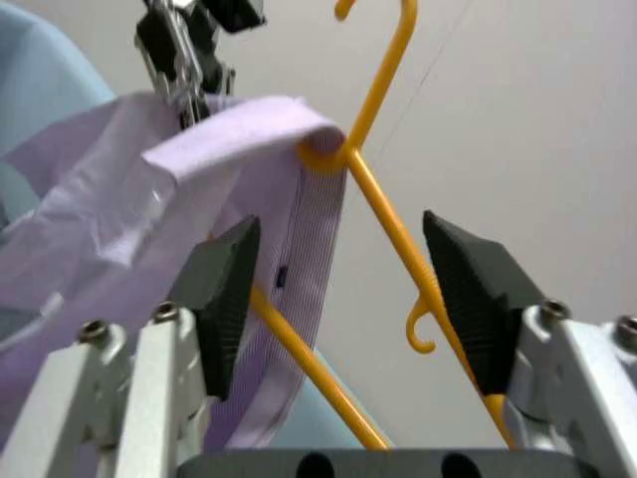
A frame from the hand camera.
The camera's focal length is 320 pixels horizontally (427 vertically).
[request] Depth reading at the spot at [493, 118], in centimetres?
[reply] The spot at [493, 118] appears at a camera distance of 65.5 cm.
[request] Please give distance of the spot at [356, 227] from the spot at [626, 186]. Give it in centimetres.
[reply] The distance separating the spot at [356, 227] and the spot at [626, 186] is roughly 48.4 cm.
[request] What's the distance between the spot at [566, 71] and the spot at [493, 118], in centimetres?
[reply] The spot at [566, 71] and the spot at [493, 118] sit about 14.8 cm from each other.
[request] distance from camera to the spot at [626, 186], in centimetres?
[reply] Looking through the camera, the spot at [626, 186] is about 56.8 cm away.
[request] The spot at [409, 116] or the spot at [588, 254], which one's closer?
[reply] Of the two, the spot at [588, 254] and the spot at [409, 116], the one nearest the camera is the spot at [588, 254].
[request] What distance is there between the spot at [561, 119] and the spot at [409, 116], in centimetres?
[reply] The direct distance between the spot at [561, 119] and the spot at [409, 116] works out to 28.6 cm.
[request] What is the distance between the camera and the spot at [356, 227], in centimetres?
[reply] The camera depth at the spot at [356, 227] is 69.3 cm.
